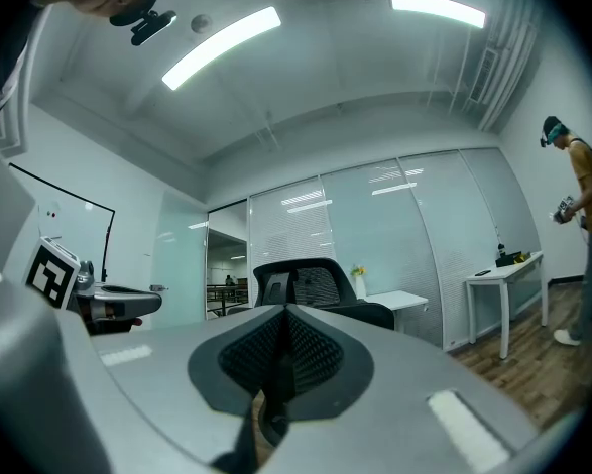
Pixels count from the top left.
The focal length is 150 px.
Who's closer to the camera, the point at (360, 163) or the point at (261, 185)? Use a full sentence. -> Of the point at (360, 163) and the point at (261, 185), the one in front from the camera's view is the point at (360, 163).
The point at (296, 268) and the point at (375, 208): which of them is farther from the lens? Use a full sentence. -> Checking the point at (296, 268) against the point at (375, 208), the farther from the camera turns out to be the point at (375, 208).
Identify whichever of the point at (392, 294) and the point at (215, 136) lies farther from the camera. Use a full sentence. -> Of the point at (392, 294) and the point at (215, 136), the one farther from the camera is the point at (215, 136).
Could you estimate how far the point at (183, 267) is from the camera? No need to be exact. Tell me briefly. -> The point at (183, 267) is at a depth of 1.8 m.
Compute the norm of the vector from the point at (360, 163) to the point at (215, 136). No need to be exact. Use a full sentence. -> The point at (360, 163) and the point at (215, 136) are 2.3 m apart.
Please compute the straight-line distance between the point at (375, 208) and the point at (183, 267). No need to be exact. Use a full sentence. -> The actual distance between the point at (375, 208) and the point at (183, 267) is close to 2.6 m.
